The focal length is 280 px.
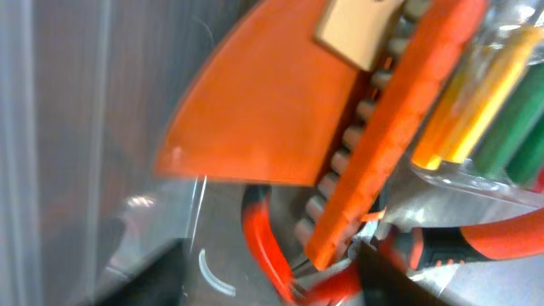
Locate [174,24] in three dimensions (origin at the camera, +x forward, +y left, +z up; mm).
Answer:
(121, 43, 57)

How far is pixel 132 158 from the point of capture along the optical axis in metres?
0.14

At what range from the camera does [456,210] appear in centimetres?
15.6

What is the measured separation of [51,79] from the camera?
13.0 centimetres

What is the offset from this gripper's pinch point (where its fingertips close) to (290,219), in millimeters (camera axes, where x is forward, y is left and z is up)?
(57, -11, -3)

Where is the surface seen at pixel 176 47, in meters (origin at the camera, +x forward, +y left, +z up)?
(0.124, 0.044, 0.048)

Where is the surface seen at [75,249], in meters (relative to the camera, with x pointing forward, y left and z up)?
(0.170, 0.123, -0.059)

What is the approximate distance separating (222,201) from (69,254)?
10.8cm

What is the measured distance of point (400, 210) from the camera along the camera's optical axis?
0.510 feet

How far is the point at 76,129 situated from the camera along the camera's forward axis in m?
0.14

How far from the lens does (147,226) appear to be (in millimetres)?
161

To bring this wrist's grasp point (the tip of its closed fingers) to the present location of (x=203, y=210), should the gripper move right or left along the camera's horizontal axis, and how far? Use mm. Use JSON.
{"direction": "left", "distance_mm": 38}

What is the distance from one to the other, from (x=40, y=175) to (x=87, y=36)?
0.08m

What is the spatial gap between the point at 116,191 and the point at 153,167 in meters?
0.03

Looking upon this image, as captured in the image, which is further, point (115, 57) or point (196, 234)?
point (196, 234)

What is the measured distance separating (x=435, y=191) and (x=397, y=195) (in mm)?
21

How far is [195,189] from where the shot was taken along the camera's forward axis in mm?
150

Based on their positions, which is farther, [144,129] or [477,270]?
[477,270]

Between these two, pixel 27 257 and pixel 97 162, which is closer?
pixel 97 162

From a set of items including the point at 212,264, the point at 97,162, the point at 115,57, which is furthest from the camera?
the point at 212,264

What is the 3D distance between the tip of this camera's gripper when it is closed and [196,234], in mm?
81

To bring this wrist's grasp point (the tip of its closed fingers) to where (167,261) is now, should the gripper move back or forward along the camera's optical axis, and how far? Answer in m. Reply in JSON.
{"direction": "back", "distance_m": 0.021}

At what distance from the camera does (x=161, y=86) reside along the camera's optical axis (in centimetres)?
13.1

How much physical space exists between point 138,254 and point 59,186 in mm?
59

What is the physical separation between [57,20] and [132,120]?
0.05 m

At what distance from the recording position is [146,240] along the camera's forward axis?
166 millimetres

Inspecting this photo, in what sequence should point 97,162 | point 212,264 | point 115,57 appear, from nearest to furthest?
point 115,57 → point 97,162 → point 212,264
